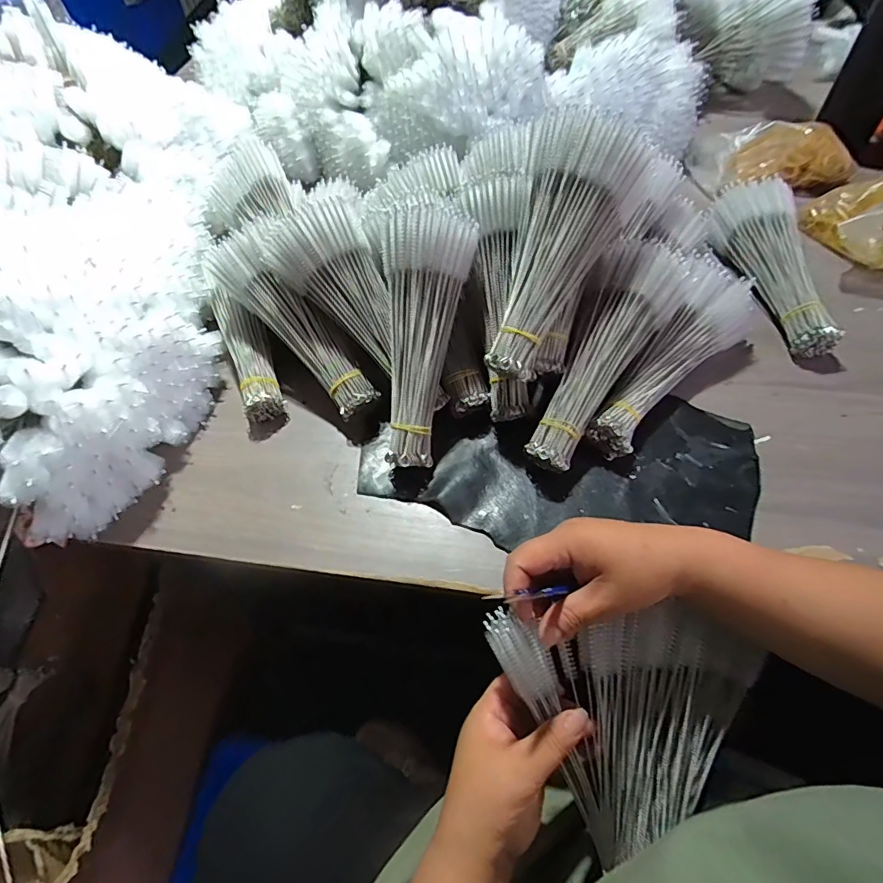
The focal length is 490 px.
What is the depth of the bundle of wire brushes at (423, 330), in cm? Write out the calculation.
Endpoints: (428, 192), (428, 466)
Real size: about 26.5 cm
Size in pixels = 466 - 192 = 274 px
Distance = focal length * real size / size in pixels = 490 * 26.5 / 274 = 47.4 cm
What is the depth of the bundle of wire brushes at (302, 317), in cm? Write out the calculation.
Endpoints: (219, 241), (368, 404)
Real size: about 23.5 cm
Size in pixels = sqrt((368 - 219)^2 + (404 - 241)^2) = 221 px
Distance = focal length * real size / size in pixels = 490 * 23.5 / 221 = 52.1 cm
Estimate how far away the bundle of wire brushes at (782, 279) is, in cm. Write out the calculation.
Endpoints: (739, 184), (801, 360)
Real size: about 21.7 cm
Size in pixels = sqrt((801 - 739)^2 + (360 - 184)^2) = 187 px
Distance = focal length * real size / size in pixels = 490 * 21.7 / 187 = 56.9 cm
